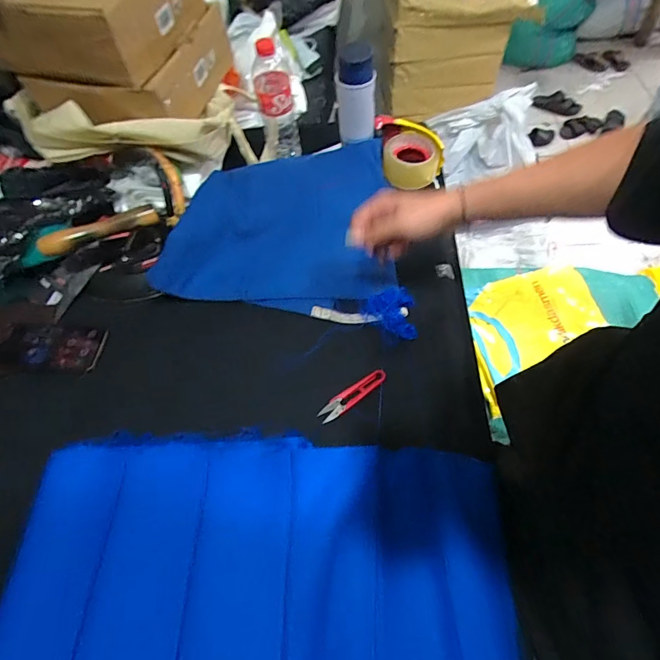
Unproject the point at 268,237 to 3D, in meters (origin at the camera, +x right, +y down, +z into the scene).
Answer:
(-0.104, -0.157, 0.701)

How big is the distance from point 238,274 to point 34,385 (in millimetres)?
334

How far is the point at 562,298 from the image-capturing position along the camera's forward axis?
928 millimetres

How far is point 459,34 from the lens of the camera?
1113mm

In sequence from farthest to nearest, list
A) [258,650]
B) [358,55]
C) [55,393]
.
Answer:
[358,55] → [55,393] → [258,650]

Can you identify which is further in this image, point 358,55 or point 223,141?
point 358,55

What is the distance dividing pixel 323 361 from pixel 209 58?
594 millimetres

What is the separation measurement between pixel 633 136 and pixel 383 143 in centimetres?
44.5

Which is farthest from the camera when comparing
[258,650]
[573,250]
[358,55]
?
[358,55]

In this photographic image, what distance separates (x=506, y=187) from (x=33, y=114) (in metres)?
0.804

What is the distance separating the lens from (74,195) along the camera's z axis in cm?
70.6

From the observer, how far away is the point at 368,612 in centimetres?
43.9

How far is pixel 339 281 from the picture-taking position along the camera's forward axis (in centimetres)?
65.7

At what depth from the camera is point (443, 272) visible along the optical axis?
0.654m

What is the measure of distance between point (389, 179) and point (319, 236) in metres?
0.184

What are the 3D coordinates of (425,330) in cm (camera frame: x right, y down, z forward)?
(13.8, 0.0, 59.8)

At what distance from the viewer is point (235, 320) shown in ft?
2.081

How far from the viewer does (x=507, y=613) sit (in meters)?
0.427

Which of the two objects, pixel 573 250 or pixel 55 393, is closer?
pixel 55 393

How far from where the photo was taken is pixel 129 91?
2.056ft

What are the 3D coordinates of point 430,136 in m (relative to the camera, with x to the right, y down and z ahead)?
(0.183, -0.352, 0.751)

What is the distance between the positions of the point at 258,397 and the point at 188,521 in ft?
0.563

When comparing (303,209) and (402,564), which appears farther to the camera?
(303,209)
